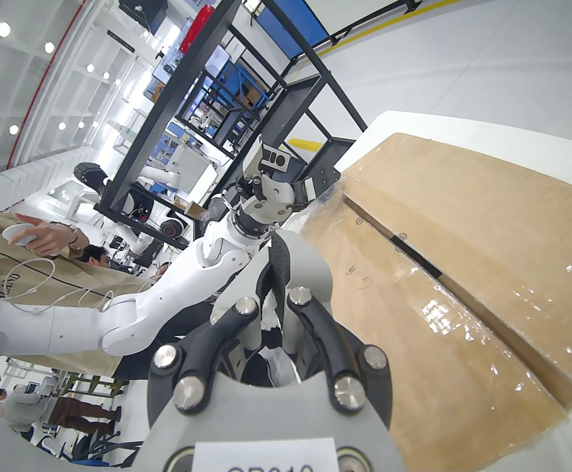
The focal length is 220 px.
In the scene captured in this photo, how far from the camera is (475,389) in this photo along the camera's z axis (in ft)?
0.44

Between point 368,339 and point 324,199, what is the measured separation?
0.20 meters

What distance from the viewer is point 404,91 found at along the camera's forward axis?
1.39 m

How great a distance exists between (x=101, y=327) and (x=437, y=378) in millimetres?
549

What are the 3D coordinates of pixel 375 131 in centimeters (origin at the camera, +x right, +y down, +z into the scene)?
(26.4, -29.2, 58.2)

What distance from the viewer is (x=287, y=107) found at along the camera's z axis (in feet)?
2.76

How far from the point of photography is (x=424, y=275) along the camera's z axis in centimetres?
18.7

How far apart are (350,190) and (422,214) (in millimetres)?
108

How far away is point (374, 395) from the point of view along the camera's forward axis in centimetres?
6.4

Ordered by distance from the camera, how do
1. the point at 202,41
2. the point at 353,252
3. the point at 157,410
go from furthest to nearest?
the point at 202,41 > the point at 353,252 > the point at 157,410

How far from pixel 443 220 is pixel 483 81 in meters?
1.43

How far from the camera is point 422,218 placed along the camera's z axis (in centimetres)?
20.7

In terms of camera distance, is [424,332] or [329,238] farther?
[329,238]

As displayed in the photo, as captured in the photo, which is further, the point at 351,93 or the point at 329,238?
the point at 351,93

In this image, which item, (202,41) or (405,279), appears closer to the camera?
(405,279)

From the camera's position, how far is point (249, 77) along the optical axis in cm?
356.6

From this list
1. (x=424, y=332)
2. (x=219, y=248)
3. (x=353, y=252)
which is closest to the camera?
(x=424, y=332)

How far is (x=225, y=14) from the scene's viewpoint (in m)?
0.54

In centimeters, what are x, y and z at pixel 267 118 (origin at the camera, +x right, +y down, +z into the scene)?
(-5.7, -53.7, 95.8)

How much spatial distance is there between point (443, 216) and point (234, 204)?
28.9 cm

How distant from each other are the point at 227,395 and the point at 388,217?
0.23 m

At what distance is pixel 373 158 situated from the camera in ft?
0.99

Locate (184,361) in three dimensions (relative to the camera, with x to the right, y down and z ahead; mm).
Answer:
(-30, 39, 68)
